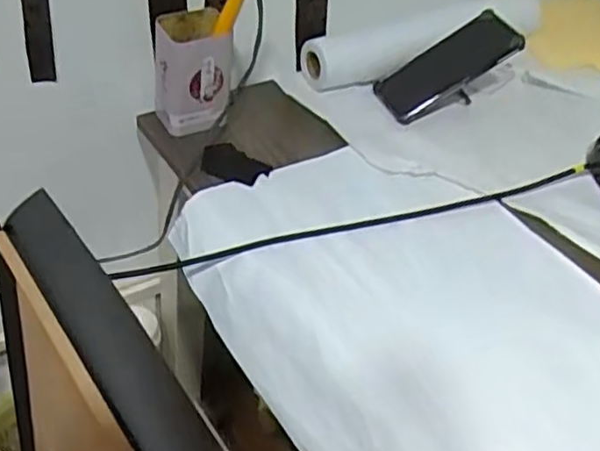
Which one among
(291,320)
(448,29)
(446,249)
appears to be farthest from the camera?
(448,29)

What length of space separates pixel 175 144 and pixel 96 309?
0.56 metres

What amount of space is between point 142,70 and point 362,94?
0.28m

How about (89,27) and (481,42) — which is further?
(481,42)

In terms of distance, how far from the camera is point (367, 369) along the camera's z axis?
1.908 feet

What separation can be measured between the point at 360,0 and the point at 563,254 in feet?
1.59

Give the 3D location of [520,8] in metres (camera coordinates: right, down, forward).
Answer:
(0.307, -0.303, 1.005)

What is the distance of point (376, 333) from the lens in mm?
607

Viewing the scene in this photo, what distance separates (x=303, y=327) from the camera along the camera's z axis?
1.996ft

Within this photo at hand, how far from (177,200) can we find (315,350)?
0.23 m

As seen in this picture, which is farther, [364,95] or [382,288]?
[364,95]

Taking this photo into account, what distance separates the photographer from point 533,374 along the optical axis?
1.969 feet

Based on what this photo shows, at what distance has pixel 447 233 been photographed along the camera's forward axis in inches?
27.73

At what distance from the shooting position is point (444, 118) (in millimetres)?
880

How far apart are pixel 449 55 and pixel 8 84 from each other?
531mm

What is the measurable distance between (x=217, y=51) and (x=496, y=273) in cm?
37.2

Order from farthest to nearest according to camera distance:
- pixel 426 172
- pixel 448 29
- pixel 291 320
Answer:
1. pixel 448 29
2. pixel 426 172
3. pixel 291 320

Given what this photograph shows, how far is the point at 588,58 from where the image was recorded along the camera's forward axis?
3.359 feet

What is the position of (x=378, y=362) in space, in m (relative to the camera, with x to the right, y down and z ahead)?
(0.068, 0.120, 0.589)

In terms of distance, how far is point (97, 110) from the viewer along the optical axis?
0.78m

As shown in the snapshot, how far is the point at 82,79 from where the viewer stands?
2.481 feet

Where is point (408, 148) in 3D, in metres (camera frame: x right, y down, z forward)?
(0.129, -0.091, 0.838)

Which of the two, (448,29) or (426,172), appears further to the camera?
(448,29)
